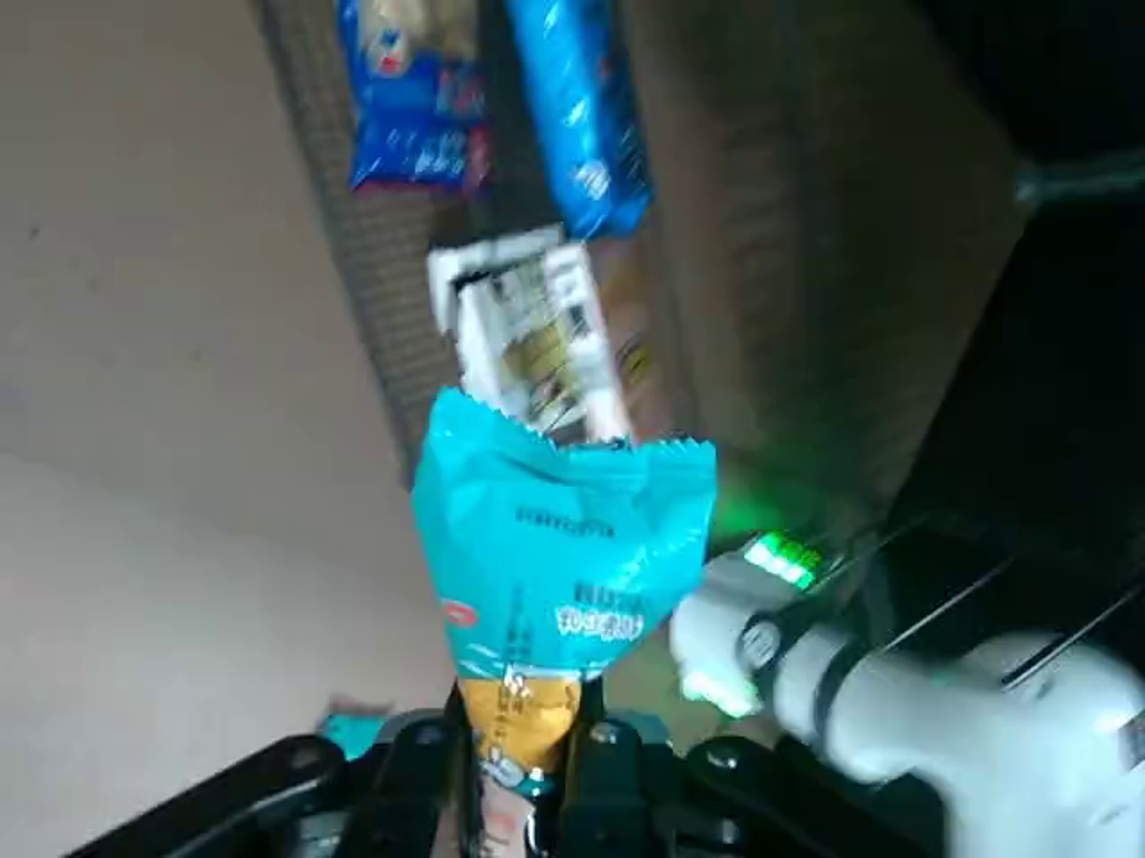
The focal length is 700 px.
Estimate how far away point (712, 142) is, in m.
0.645
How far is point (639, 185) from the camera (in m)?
0.413
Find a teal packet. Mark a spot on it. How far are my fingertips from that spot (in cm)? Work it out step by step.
Where the fingertips would meet: at (537, 674), depth: about 15.6 cm
Teal packet: at (564, 519), depth: about 10.4 cm
Forward = object depth - fingertip depth = 10.4 - 15.6 = -5.2 cm
Right of the fingertips: about 0.7 cm
Down from the fingertips: about -4.2 cm
Distance = sqrt(forward^2 + right^2 + down^2) = sqrt((-5.2)^2 + 0.7^2 + (-4.2)^2) = 6.7 cm
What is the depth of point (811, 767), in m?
0.819
